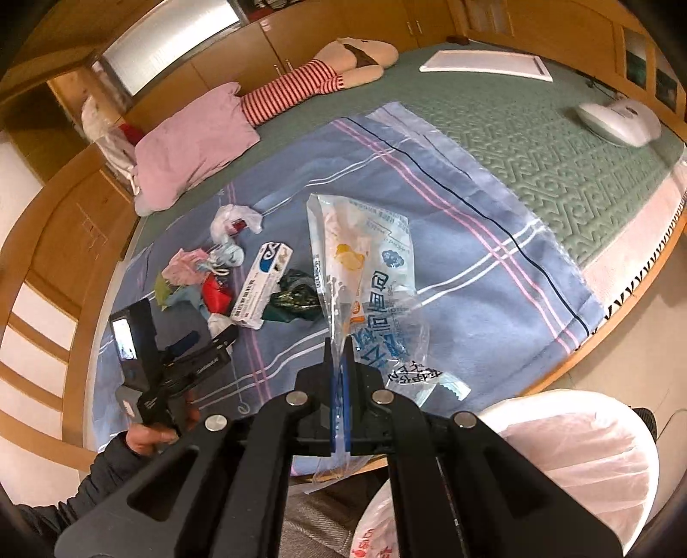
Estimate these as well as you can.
Compared with pixel <492, 364>, is pixel <320, 399> closer to the camera? Reply YES or NO. Answer: YES
Distance, pixel <492, 364> to pixel <339, 71>? Answer: 107.9 cm
For the log: distance between pixel <158, 285> and pixel <470, 356>? Answer: 54.0 cm
